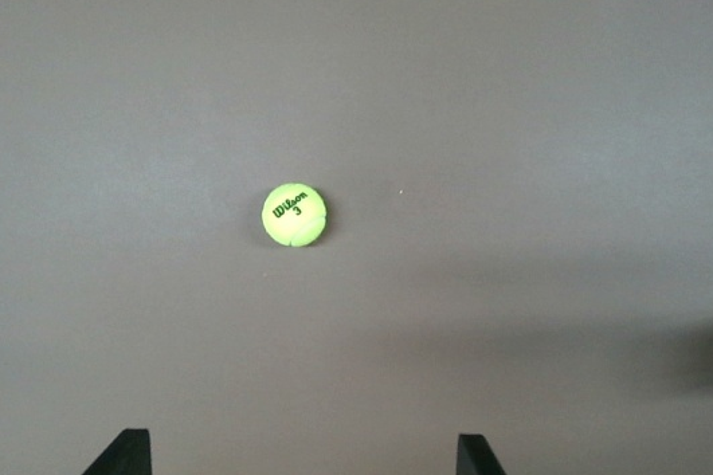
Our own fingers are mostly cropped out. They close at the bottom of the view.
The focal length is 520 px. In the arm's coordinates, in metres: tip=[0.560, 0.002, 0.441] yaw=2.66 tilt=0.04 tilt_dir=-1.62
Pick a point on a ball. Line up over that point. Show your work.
Ball: pixel (296, 209)
Where the gripper would land: (335, 299)
Error right in the image ≈ -0.037 m
Error up in the image ≈ 0.100 m
Image right, in the arm's axes = (cos(yaw), sin(yaw)) = (cos(2.66), sin(2.66)) = (-0.886, 0.463)
Image up, in the arm's axes = (-sin(yaw), cos(yaw)) = (-0.463, -0.886)
Move = error right × image right + error up × image up = -0.037 × (-0.886, 0.463) + 0.100 × (-0.463, -0.886) = (-0.014, -0.106) m
Goal = tip + move = (0.560, 0.002) + (-0.014, -0.106) = (0.546, -0.104) m
Distance to move = √((-0.014)² + (-0.106)²) = 0.107 m
Lined up to begin with (within 0.02 m)? 0.107 ≥ 0.02, so no
